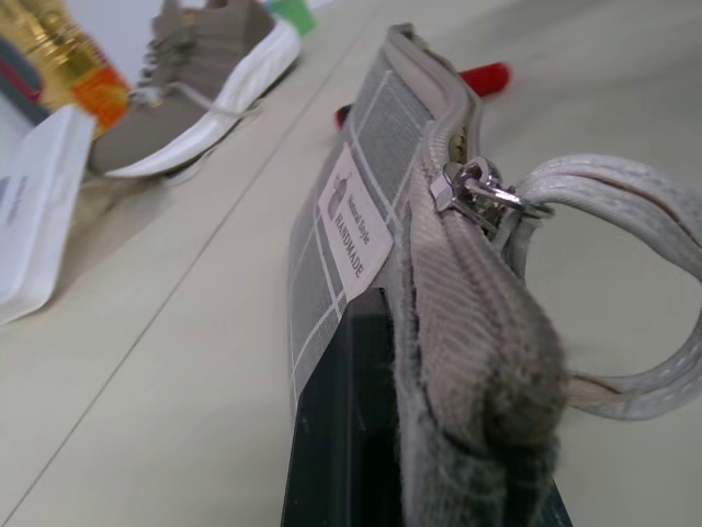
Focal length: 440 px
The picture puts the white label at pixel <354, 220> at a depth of 5.3 in.
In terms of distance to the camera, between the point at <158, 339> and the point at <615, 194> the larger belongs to the point at <158, 339>.
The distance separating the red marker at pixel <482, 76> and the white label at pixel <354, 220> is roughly 7.2 in.
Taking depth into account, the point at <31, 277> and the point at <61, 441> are 6.3 in apart.
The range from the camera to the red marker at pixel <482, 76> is 10.3 in.
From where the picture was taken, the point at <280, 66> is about 18.2 in away.
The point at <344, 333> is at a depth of 2.8 in.
